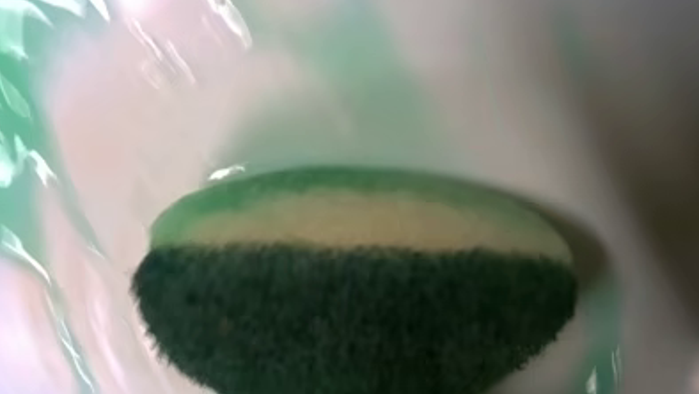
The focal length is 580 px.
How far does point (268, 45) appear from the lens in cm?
7.8

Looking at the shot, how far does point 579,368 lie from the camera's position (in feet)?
0.302

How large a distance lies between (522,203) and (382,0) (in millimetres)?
34

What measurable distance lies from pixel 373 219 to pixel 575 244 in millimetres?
32

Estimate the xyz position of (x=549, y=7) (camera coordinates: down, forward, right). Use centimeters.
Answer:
(-2.5, 7.8, 2.7)

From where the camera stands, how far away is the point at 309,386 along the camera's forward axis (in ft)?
0.244

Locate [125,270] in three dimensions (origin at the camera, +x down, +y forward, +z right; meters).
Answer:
(0.012, 0.092, -0.036)

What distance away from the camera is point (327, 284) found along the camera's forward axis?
7.5cm

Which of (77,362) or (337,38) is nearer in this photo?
(337,38)

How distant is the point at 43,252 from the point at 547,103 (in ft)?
0.262

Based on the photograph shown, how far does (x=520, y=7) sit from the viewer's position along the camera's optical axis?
77mm

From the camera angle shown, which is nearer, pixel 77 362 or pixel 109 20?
pixel 109 20

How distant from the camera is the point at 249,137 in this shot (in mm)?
83

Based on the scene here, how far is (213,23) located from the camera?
0.258 ft

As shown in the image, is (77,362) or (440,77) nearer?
(440,77)

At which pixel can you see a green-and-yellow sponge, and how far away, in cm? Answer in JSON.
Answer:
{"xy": [361, 336], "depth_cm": 7.4}

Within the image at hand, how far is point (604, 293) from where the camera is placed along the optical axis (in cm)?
8.9

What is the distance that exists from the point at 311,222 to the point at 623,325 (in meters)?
0.054
